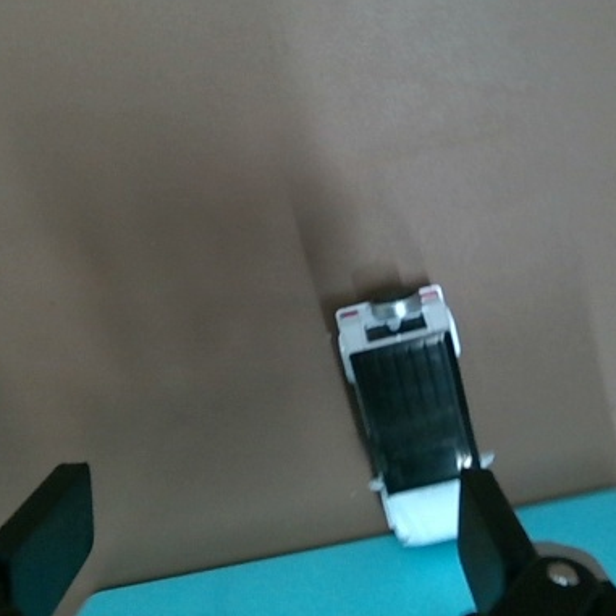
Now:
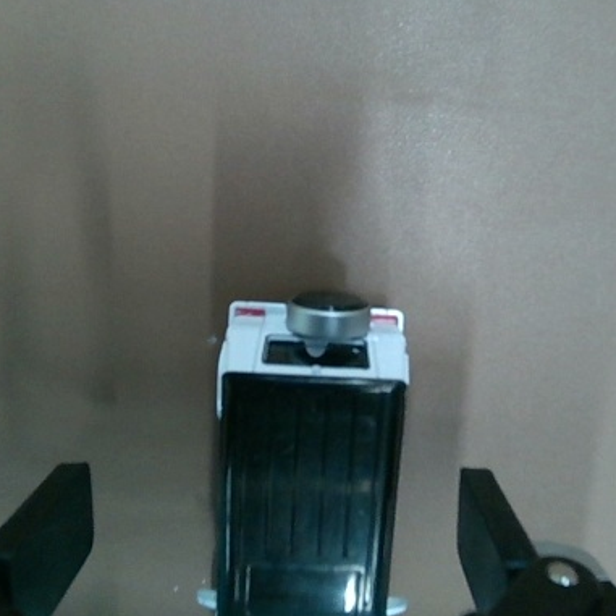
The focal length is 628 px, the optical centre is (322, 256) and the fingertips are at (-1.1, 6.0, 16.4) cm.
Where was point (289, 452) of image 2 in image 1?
[397, 387]
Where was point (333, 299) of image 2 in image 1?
[396, 293]
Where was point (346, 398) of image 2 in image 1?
[420, 348]
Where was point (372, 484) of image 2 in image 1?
[449, 391]
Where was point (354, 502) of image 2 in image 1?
[442, 404]
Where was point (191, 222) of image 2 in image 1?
[294, 268]
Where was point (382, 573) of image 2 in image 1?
[471, 440]
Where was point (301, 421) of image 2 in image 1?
[399, 368]
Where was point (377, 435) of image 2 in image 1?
[443, 364]
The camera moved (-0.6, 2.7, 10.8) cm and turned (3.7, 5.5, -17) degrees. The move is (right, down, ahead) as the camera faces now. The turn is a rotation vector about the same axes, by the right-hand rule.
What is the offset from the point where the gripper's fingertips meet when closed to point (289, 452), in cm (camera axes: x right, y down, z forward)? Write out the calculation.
Match in image 1: (397, 387)
Lens distortion: small, but the shift is too small to rely on once the turn is undone
Estimated depth: about 14.8 cm
Right of the camera = (x - centre x) * depth / focal length = (289 - 322) * 14.8 / 628 = -0.8 cm
Down from the camera = (y - centre y) * depth / focal length = (452 - 256) * 14.8 / 628 = 4.6 cm
Offset = (right, down, depth) - fingertips = (-0.8, 4.6, 14.8) - (-1.1, 6.0, 16.4) = (0.3, -1.4, -1.6) cm
Between the fingers? maybe
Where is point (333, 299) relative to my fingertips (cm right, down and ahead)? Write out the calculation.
Match in image 1: (396, 293)
Lens distortion: small
With the camera's turn undone = (396, 293) rotated by (-3.7, -5.5, 17) degrees = (317, 344)
Disparity in y = 344 - 299 = 45 px
Pixels from centre = 344 - 256 = 88 px
Depth = (focal length * move down - pixels from centre * move ahead) / disparity = (628 * 2.7 - 88 * 10.8) / 45 = (1695.6 - 950.4) / 45 = 745.2 / 45 = 16.6 cm
Right of the camera = (x - centre x) * depth / focal length = (333 - 322) * 16.6 / 628 = 0.3 cm
Down from the camera = (y - centre y) * depth / focal length = (299 - 256) * 16.6 / 628 = 1.1 cm
Offset = (right, down, depth) - fingertips = (0.3, 1.1, 16.6) - (-1.1, 6.0, 16.4) = (1.4, -4.9, 0.2) cm
Between the fingers? no
